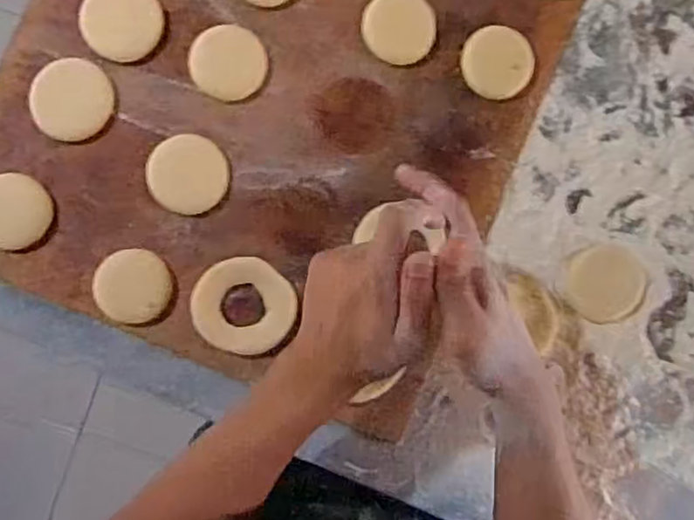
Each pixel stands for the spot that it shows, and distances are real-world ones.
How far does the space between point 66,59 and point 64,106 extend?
4.2cm

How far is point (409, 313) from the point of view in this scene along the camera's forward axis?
411 mm

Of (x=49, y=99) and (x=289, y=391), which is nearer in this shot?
(x=289, y=391)

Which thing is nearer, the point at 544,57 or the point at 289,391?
the point at 289,391

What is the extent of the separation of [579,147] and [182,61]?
0.35 metres

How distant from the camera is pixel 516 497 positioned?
443 mm

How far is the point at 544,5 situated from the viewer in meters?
0.60

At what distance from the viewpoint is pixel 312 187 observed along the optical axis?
58.3 cm

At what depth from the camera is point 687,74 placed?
608 mm

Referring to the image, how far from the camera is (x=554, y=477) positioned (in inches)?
17.11

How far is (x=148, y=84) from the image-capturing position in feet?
1.91

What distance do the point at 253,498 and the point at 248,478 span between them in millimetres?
14

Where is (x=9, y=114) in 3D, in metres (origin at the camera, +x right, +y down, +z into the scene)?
(-0.282, -0.121, 0.574)

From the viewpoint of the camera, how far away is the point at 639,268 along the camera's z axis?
59.6 cm

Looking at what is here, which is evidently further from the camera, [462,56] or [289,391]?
[462,56]

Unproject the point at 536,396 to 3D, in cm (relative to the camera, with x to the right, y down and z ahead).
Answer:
(11.8, 8.5, 43.0)

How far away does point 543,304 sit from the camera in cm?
58.3

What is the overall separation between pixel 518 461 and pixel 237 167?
323 mm

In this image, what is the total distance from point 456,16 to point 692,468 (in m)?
0.44

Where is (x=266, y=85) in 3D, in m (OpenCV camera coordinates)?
(-0.069, -0.150, 0.589)

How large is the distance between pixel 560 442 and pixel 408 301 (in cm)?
13.9
